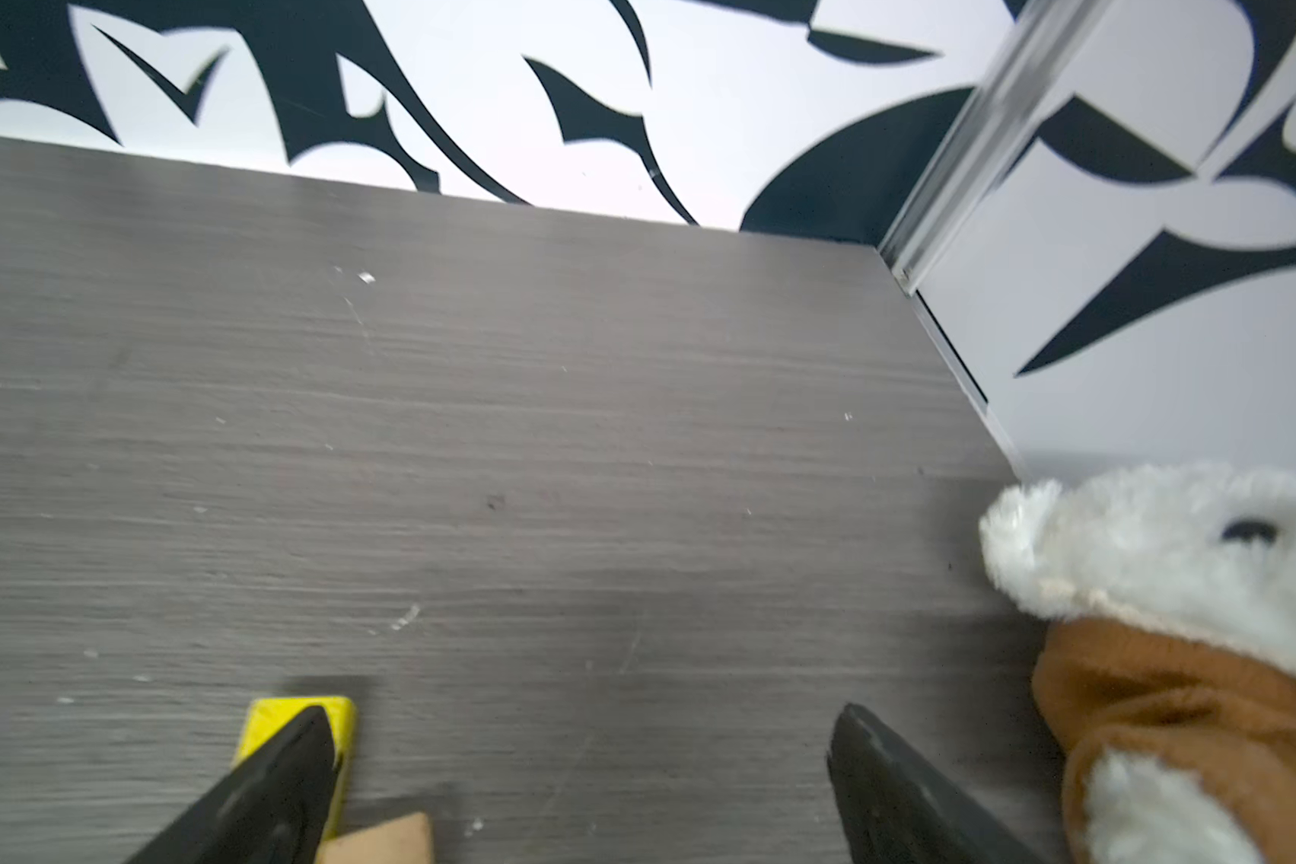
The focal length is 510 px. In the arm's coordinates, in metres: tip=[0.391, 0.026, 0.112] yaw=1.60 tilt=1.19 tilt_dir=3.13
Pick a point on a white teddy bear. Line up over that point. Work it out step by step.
White teddy bear: at (1170, 577)
Where the gripper would land: (565, 816)
Error right in the image ≈ 0.214 m
Error up in the image ≈ 0.065 m
Image right, in the arm's axes = (cos(yaw), sin(yaw)) = (cos(1.60), sin(1.60)) = (-0.029, 1.000)
Image up, in the arm's axes = (-sin(yaw), cos(yaw)) = (-1.000, -0.029)
Move = error right × image right + error up × image up = 0.214 × (-0.029, 1.000) + 0.065 × (-1.000, -0.029) = (-0.071, 0.212) m
Target = tip + move = (0.391, 0.026) + (-0.071, 0.212) = (0.320, 0.238) m
Distance to move = √((-0.071)² + 0.212²) = 0.224 m
Lined up to begin with (within 0.02 m)? 0.224 ≥ 0.02, so no
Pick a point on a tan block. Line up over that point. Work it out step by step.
Tan block: at (379, 850)
Where the gripper would land: (565, 816)
Error right in the image ≈ -0.054 m
Error up in the image ≈ -0.010 m
Image right, in the arm's axes = (cos(yaw), sin(yaw)) = (cos(1.60), sin(1.60)) = (-0.029, 1.000)
Image up, in the arm's axes = (-sin(yaw), cos(yaw)) = (-1.000, -0.029)
Move = error right × image right + error up × image up = -0.054 × (-0.029, 1.000) + (-0.010) × (-1.000, -0.029) = (0.012, -0.054) m
Target = tip + move = (0.391, 0.026) + (0.012, -0.054) = (0.403, -0.028) m
Distance to move = √(0.012² + (-0.054)²) = 0.055 m
Lined up to begin with (within 0.02 m)? 0.055 ≥ 0.02, so no
